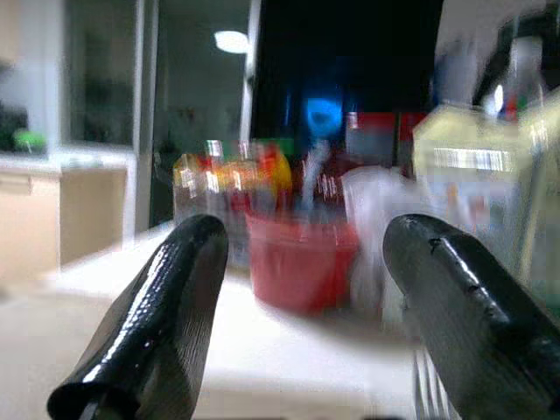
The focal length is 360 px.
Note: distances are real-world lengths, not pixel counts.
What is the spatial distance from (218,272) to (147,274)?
0.084 ft

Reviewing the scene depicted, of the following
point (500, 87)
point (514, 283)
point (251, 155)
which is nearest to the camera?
point (514, 283)

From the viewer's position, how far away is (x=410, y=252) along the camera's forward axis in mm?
87

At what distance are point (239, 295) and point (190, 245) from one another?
1.013ft

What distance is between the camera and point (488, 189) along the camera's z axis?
32.6 cm

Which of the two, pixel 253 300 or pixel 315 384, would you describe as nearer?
pixel 315 384

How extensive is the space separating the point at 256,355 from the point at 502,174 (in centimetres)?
26.5

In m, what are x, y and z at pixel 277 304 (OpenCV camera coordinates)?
(-0.001, 0.098, 0.348)

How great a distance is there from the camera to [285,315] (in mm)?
336

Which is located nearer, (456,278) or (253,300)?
(456,278)

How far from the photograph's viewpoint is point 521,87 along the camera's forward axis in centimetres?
39.2

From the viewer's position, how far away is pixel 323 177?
0.452 meters

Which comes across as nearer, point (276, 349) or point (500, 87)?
point (276, 349)

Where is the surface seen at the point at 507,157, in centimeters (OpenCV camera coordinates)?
(20.5, -4.3, 31.3)

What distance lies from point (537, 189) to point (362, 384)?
22.7 cm

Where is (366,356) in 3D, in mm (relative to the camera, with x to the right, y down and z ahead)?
(69, 119, 276)

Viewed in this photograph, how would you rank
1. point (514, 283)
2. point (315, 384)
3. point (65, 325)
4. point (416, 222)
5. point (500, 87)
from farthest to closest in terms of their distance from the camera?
point (500, 87) > point (65, 325) > point (315, 384) > point (416, 222) > point (514, 283)

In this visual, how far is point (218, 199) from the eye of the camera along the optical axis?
440 millimetres

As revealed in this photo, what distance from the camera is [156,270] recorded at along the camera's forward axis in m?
0.067

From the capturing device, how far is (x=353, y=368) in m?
0.257

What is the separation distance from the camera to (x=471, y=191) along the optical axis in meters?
0.343

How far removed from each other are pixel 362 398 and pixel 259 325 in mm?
112

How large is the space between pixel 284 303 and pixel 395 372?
0.121 meters
